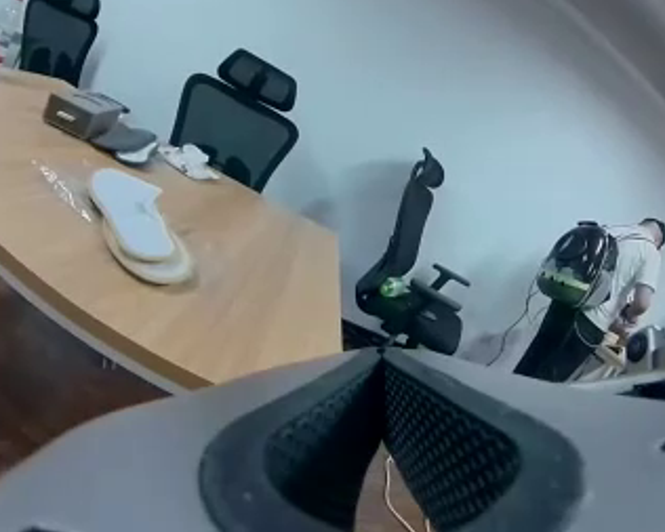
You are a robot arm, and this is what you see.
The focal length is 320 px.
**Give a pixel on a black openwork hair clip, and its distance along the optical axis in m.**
not found

